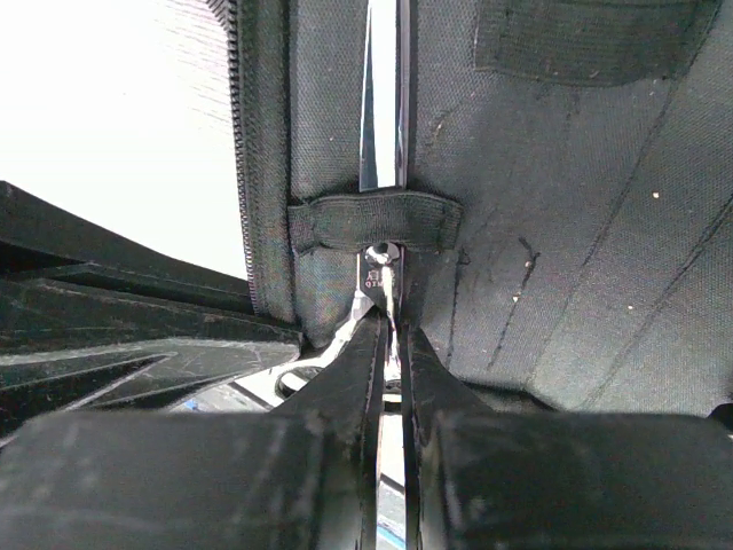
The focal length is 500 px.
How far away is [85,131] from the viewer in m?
0.244

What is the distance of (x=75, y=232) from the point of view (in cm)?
11.5

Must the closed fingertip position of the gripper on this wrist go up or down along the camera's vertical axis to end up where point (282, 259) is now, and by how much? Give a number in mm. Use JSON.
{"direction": "up", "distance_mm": 21}

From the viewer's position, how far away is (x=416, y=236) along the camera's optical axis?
0.410 feet

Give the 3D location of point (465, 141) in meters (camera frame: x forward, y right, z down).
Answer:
(0.113, 0.023, -0.031)

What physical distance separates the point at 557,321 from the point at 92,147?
0.749ft

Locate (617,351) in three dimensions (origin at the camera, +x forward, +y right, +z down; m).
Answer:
(0.142, 0.076, 0.023)

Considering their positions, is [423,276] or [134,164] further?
[134,164]

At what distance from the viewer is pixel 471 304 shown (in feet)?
0.481

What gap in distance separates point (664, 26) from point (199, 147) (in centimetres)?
16.6

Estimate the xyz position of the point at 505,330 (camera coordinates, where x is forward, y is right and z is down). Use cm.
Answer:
(15.2, 4.4, 1.7)

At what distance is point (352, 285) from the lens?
137 mm

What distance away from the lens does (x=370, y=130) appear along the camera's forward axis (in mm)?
114

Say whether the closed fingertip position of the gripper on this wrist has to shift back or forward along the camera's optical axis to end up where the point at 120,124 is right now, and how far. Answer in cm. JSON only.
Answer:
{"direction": "forward", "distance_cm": 7.4}

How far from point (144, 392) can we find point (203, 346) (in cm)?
2.7

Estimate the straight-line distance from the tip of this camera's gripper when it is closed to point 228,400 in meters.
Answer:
0.204

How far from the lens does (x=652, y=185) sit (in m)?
0.108

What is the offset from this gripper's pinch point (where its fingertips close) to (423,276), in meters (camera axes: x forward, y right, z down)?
(-0.010, 0.007, -0.017)

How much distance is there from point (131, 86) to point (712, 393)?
0.231 m

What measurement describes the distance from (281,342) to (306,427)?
0.337 feet

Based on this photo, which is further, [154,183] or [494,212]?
[154,183]

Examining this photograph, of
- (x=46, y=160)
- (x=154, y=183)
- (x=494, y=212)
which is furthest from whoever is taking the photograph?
(x=46, y=160)

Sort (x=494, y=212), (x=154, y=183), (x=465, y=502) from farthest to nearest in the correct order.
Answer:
1. (x=154, y=183)
2. (x=494, y=212)
3. (x=465, y=502)

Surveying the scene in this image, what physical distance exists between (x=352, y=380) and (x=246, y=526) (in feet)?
0.214

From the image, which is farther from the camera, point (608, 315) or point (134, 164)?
point (134, 164)

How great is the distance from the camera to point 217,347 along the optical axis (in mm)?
130

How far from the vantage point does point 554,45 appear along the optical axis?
0.323 ft
